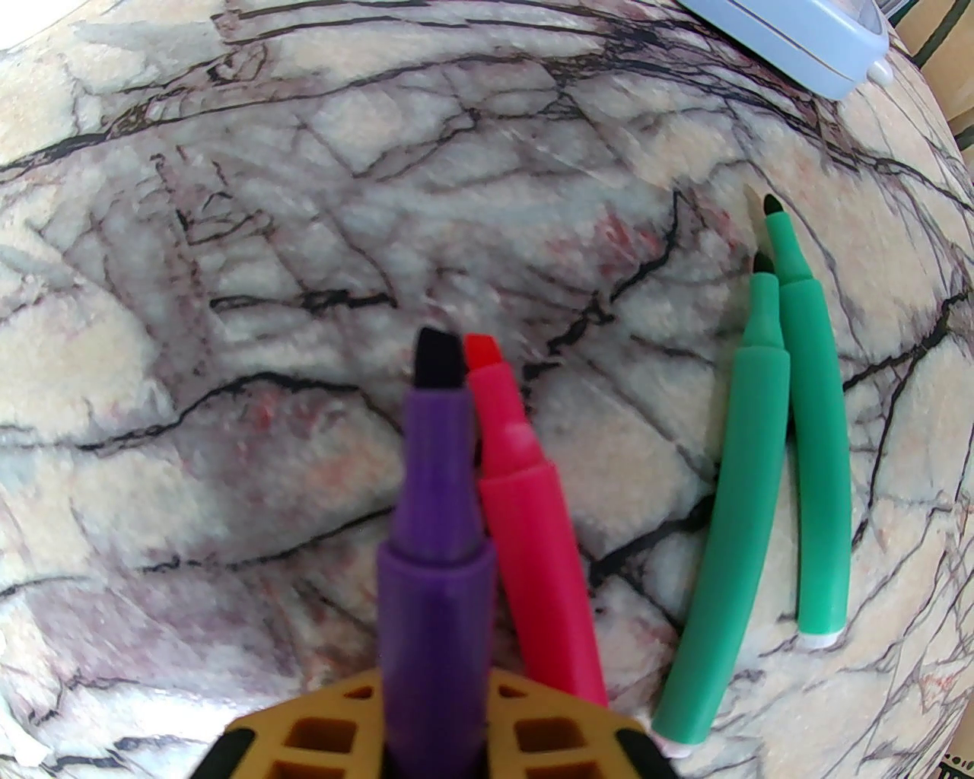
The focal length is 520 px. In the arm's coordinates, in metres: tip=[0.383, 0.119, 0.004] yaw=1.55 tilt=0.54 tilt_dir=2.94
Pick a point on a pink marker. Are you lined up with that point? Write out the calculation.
Pink marker: pixel (533, 532)
Where the gripper would land: (450, 648)
Error right in the image ~ 0.013 m
Error up in the image ~ 0.024 m
Image right, in the arm's axes = (cos(yaw), sin(yaw)) = (cos(1.55), sin(1.55)) = (0.021, 1.000)
Image up, in the arm's axes = (-sin(yaw), cos(yaw)) = (-1.000, 0.021)
Move = error right * image right + error up * image up = 0.013 * (0.021, 1.000) + 0.024 * (-1.000, 0.021) = (-0.024, 0.014) m
Target = tip + move = (0.383, 0.119) + (-0.024, 0.014) = (0.359, 0.133) m
Length of the move = sqrt((-0.024)**2 + 0.014**2) = 0.028 m
Lined up (within 0.02 m)? 0.028 >= 0.02, so no
